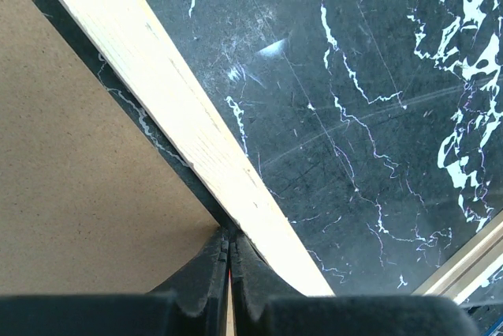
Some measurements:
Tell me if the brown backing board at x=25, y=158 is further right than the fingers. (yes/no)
No.

